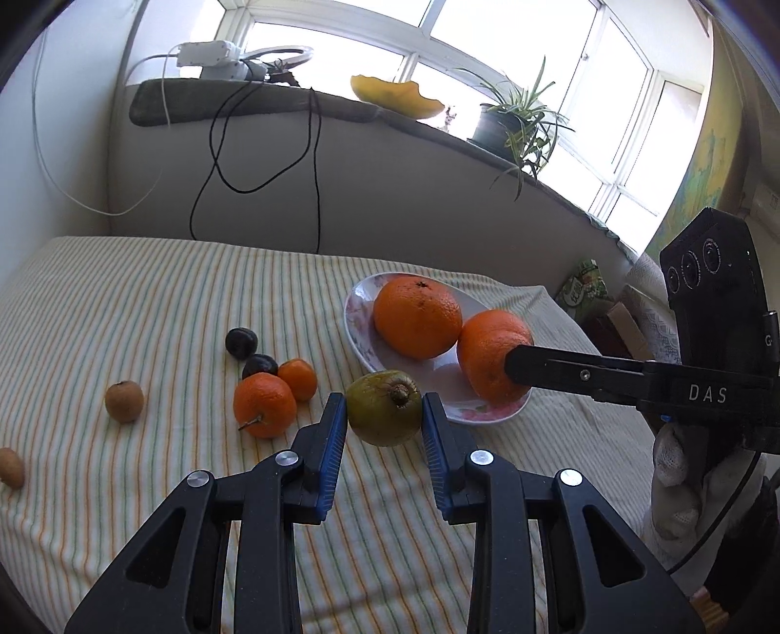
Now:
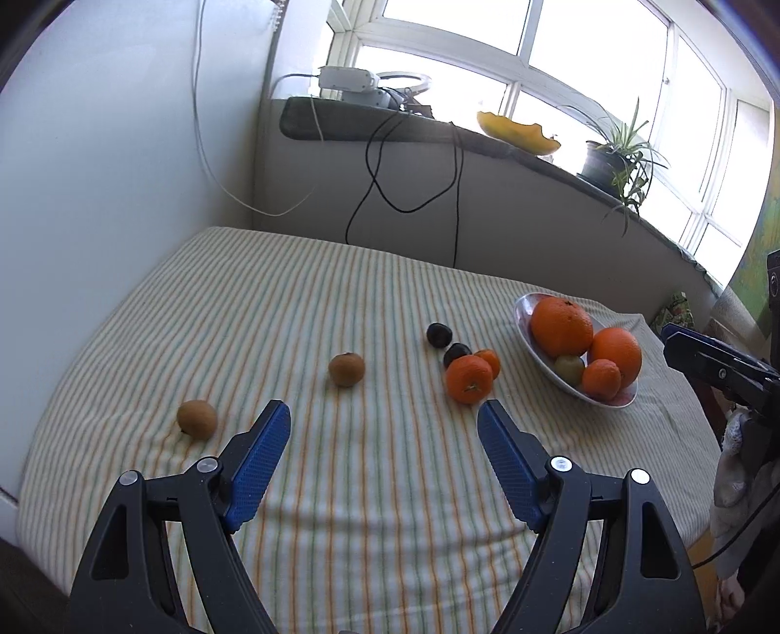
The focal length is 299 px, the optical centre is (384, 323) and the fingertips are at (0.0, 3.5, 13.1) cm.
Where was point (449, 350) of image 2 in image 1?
[246, 365]
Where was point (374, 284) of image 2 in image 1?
[184, 283]
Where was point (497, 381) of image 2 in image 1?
[317, 398]
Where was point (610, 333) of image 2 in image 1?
[488, 318]
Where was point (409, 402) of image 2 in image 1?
[192, 437]
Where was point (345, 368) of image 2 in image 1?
[117, 401]
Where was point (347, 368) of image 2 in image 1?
[119, 402]
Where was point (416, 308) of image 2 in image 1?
[226, 309]
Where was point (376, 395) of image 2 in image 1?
[156, 431]
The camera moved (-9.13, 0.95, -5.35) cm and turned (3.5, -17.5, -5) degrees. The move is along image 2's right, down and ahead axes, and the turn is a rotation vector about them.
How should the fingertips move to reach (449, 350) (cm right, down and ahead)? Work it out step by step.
In image 1: (246, 365)
Lens distortion: too large to triangulate
Depth by eye ≈ 25.1 cm
Right of the camera ≈ 5.6 cm
Down from the camera ≈ 2.4 cm
From the fingertips = (right, down, depth) - fingertips = (5.6, 2.4, 25.1) - (0.0, 3.5, 13.1) = (5.6, -1.1, 12.0) cm
Would closing now pinch that exact spot? no
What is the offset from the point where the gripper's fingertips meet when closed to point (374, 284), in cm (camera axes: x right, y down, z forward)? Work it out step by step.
In image 1: (184, 283)
Lens distortion: too large to triangulate
Depth by eye ≈ 32.7 cm
Right of the camera = (x - centre x) * depth / focal length = (374 - 384) * 32.7 / 299 = -1.1 cm
Down from the camera = (y - centre y) * depth / focal length = (284 - 323) * 32.7 / 299 = -4.3 cm
From the fingertips = (right, down, depth) - fingertips = (-1.1, -4.3, 32.7) - (0.0, 3.5, 13.1) = (-1.1, -7.8, 19.6) cm
Would closing now pinch that exact spot? no
